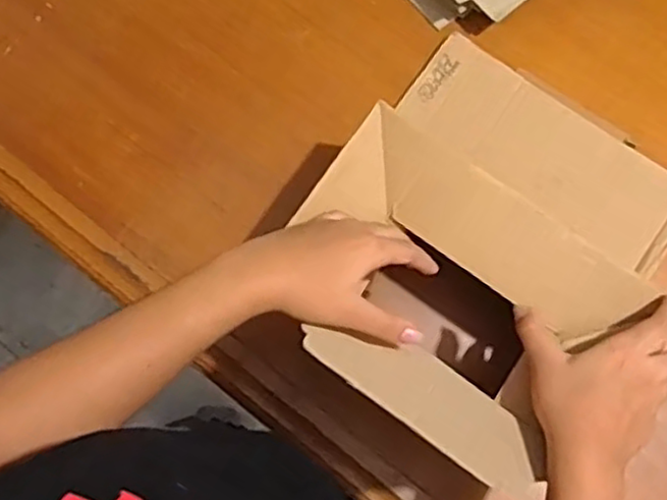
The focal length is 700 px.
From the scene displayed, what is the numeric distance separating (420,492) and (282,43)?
41.7cm

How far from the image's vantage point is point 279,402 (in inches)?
22.94

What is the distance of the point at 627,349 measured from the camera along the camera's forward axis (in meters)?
0.478

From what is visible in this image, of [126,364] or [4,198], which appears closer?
[126,364]

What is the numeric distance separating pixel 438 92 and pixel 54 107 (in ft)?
1.155

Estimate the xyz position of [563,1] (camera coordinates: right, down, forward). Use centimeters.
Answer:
(22.3, -24.3, 68.9)

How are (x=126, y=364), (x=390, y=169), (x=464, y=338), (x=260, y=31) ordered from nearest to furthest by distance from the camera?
(x=126, y=364)
(x=390, y=169)
(x=464, y=338)
(x=260, y=31)

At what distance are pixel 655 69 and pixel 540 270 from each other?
29.3cm

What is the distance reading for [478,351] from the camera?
0.602 metres

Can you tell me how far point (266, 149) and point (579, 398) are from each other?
0.338 m

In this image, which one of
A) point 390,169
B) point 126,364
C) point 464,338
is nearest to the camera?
point 126,364

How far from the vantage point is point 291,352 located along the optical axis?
23.01 inches

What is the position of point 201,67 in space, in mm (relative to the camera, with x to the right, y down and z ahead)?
(-126, -173, 656)

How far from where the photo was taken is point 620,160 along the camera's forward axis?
63.8cm

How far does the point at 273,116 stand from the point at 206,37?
0.344 ft

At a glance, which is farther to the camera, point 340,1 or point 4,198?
point 340,1

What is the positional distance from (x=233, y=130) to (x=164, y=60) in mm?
97

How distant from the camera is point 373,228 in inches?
18.98

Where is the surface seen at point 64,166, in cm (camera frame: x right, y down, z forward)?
(-23.8, -7.4, 61.0)

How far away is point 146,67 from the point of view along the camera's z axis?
2.132 ft

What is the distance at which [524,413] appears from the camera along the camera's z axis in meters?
0.498

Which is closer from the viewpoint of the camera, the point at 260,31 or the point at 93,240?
the point at 93,240

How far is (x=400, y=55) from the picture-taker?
0.657 meters
